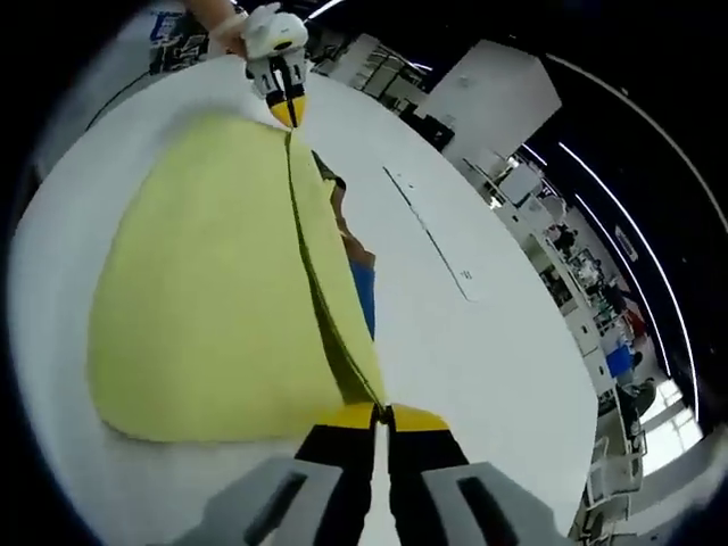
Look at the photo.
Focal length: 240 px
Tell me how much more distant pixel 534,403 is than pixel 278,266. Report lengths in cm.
9.8 centimetres
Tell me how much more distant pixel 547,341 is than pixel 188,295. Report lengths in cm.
30.0 centimetres
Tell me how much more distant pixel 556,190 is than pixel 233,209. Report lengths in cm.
381.6 centimetres
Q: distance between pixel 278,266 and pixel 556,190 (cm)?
604.0 centimetres
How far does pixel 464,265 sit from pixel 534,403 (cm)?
22.0 centimetres
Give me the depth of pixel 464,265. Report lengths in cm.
33.4 centimetres
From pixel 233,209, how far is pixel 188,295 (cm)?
7.9 centimetres
